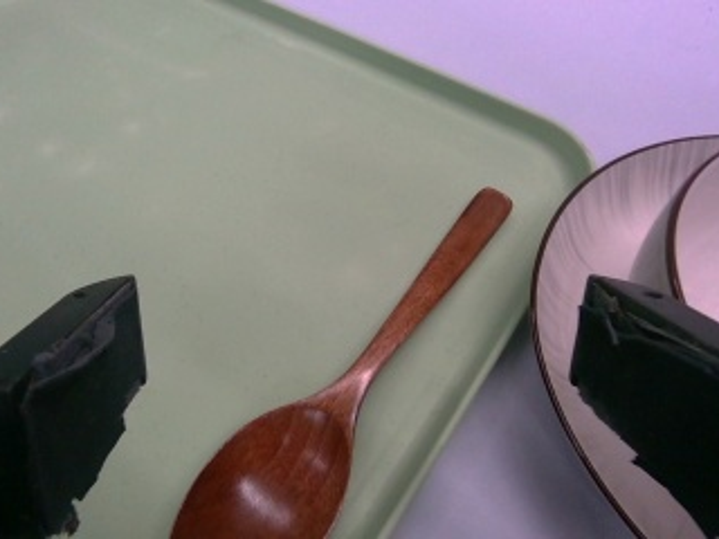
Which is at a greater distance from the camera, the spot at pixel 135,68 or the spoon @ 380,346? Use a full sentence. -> When the spot at pixel 135,68 and the spoon @ 380,346 are compared by camera distance, the farther is the spot at pixel 135,68.
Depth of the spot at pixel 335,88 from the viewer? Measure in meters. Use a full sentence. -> Measured from the camera, the spot at pixel 335,88 is 0.254 m away.
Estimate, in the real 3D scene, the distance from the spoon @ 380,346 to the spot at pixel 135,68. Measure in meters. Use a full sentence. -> The actual distance between the spoon @ 380,346 and the spot at pixel 135,68 is close to 0.211 m.
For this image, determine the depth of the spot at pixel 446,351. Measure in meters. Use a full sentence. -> The spot at pixel 446,351 lies at roughly 0.182 m from the camera.
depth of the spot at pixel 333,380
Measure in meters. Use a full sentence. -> The distance from the camera to the spot at pixel 333,380 is 0.175 m.
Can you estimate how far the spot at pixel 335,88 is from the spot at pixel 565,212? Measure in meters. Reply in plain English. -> Straight-line distance, the spot at pixel 565,212 to the spot at pixel 335,88: 0.134 m.
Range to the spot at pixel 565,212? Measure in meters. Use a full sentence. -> In camera coordinates, the spot at pixel 565,212 has a depth of 0.182 m.
